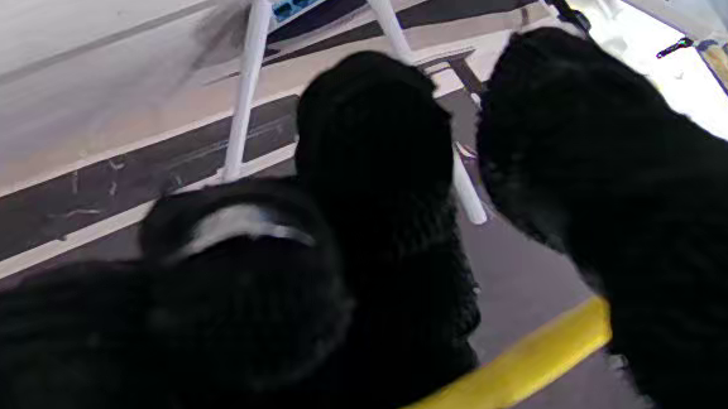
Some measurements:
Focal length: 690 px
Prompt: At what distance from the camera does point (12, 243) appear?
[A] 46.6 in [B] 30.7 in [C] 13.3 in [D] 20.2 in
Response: [D] 20.2 in

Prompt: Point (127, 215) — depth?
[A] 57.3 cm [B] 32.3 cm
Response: [A] 57.3 cm

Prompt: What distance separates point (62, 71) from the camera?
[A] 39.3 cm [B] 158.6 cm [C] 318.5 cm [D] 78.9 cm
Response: [A] 39.3 cm

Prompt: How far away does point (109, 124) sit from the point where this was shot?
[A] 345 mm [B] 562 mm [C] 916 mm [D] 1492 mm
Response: [B] 562 mm

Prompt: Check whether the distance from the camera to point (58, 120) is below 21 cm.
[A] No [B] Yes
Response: [A] No

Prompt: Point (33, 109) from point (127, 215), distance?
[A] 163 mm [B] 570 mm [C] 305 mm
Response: [A] 163 mm

